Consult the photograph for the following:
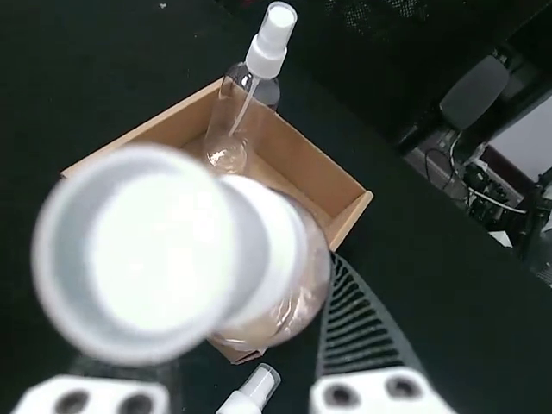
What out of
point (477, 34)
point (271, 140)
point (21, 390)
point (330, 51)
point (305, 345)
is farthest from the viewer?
point (330, 51)

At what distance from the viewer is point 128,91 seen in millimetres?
326

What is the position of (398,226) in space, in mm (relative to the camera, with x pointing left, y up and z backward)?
(-113, -21, -349)

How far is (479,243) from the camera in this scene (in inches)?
14.52

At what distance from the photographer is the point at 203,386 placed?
0.243 meters

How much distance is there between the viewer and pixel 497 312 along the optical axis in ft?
1.108

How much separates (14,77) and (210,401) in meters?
0.277

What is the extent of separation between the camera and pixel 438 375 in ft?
0.965

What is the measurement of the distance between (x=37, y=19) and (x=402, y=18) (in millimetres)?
352

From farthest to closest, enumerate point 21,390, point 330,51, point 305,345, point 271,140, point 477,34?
point 330,51 > point 477,34 > point 271,140 > point 305,345 > point 21,390

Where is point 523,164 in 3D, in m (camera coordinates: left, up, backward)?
(-0.829, 0.126, -1.295)

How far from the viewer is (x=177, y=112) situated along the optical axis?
0.276 m

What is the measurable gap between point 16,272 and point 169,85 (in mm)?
189

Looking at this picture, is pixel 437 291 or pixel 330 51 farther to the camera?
pixel 330 51

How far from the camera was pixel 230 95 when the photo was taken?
268 mm

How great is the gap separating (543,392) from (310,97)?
0.327 m

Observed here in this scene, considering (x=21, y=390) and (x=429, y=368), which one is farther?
(x=429, y=368)

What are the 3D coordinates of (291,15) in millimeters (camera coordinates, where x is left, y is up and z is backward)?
(-11, 106, -222)

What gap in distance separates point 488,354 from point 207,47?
366 millimetres

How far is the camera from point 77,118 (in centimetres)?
30.1

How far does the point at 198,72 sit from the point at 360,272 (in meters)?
0.228

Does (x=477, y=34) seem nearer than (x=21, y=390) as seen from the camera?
No

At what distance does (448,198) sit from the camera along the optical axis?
0.383 meters
